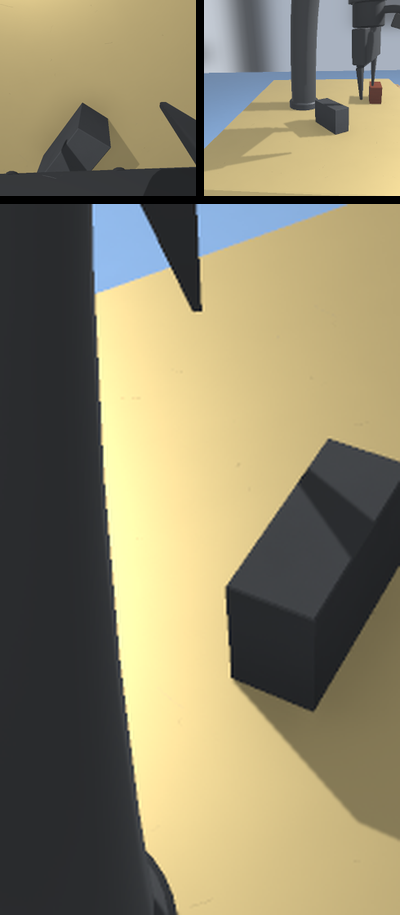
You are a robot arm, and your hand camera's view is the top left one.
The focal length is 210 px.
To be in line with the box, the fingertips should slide 0.2 in to the left.
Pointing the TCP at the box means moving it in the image down.
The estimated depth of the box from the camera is 7.5 in.
